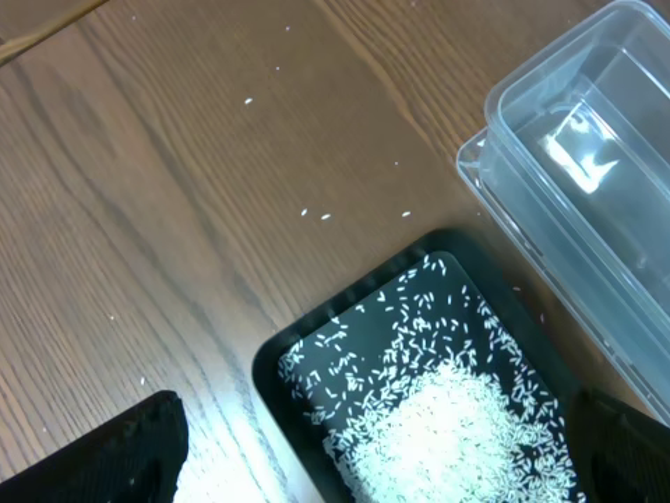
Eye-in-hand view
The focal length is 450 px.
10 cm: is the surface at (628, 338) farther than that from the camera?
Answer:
Yes.
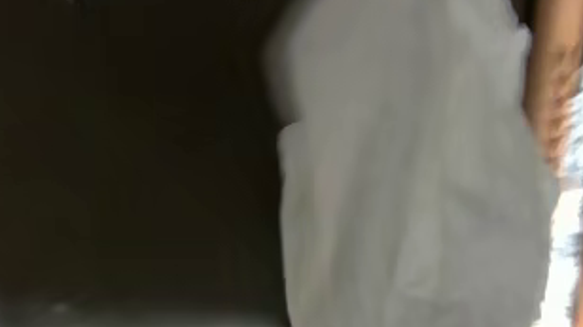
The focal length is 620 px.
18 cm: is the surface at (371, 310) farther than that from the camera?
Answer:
No.
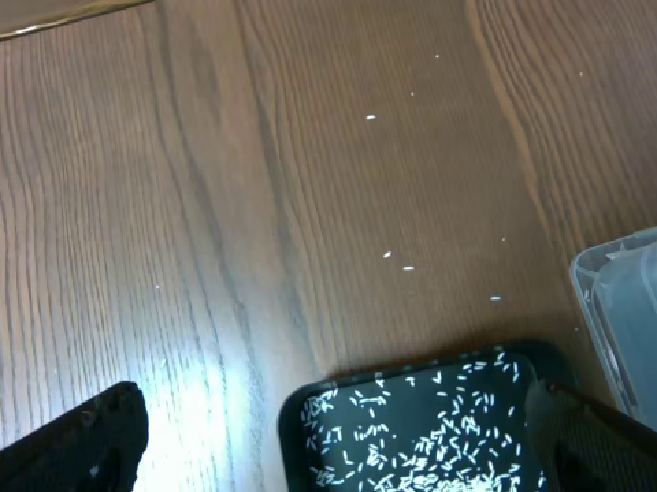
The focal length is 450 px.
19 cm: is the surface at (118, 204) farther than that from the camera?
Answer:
Yes.
